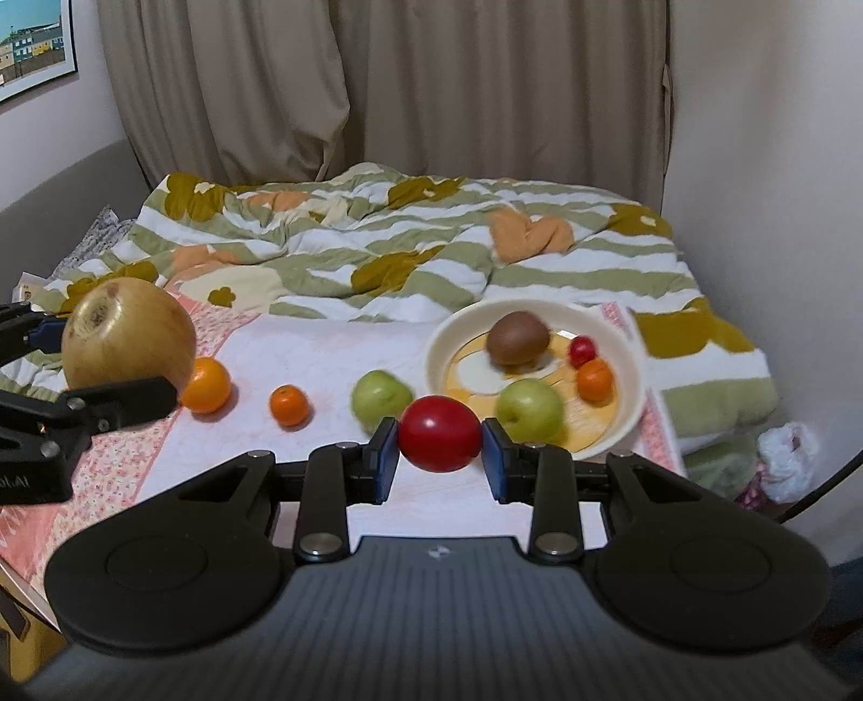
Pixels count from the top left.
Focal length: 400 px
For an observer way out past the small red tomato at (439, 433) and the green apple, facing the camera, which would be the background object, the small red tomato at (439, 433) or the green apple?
the small red tomato
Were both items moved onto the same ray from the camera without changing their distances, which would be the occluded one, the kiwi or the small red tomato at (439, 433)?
the kiwi
